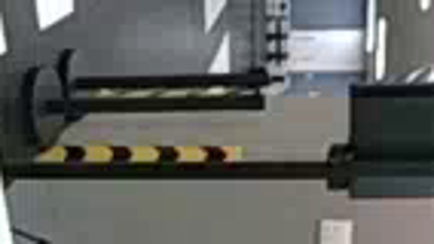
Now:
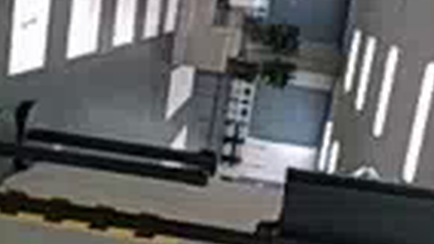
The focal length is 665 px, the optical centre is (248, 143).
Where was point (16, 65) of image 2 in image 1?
[46, 17]
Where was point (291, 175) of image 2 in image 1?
[356, 90]
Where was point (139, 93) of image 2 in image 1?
[175, 12]
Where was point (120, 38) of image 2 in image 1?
out of view
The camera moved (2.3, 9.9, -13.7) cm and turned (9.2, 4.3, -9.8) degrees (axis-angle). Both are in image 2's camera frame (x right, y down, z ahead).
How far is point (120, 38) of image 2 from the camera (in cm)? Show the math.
Match in image 1: out of view, so can't triangulate
Estimated depth ≈ 447.4 cm
